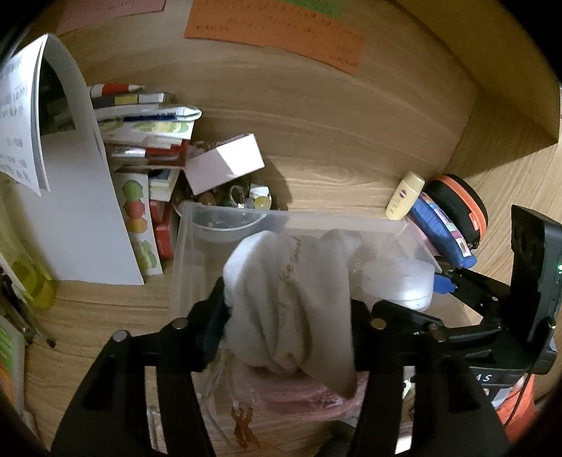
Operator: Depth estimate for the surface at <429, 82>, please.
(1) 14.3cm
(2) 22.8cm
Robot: (2)
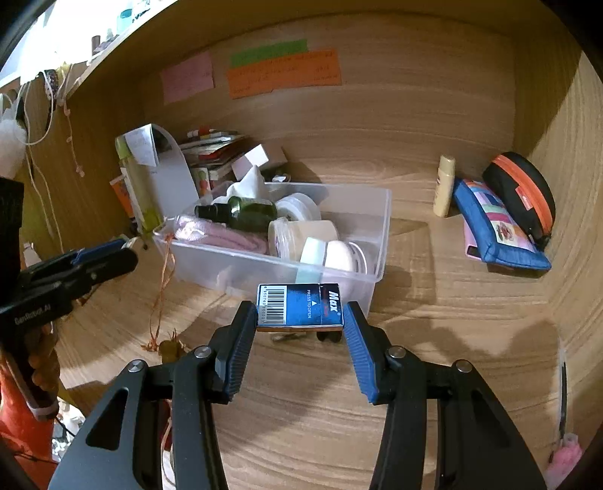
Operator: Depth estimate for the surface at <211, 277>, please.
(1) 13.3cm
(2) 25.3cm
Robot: (2)
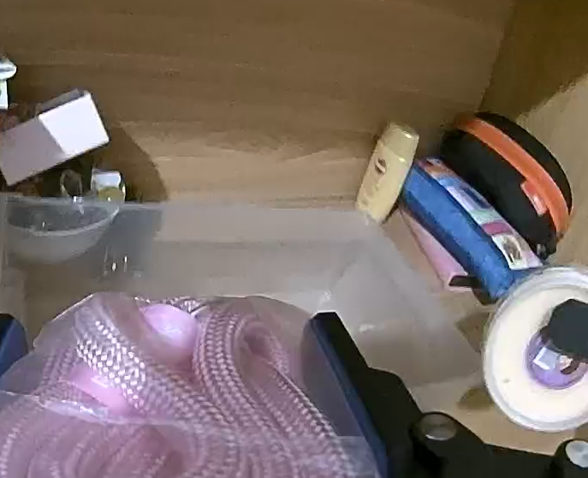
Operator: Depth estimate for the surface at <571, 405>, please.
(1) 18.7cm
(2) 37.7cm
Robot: (1)
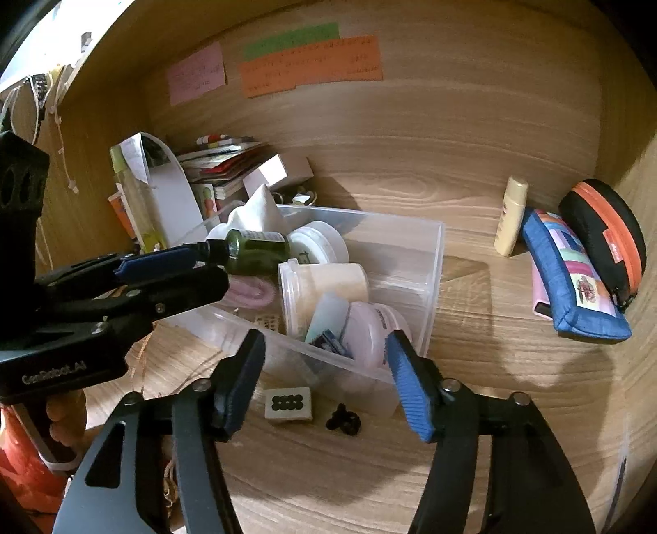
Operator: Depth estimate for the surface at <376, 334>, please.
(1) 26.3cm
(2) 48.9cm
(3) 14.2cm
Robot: (3)
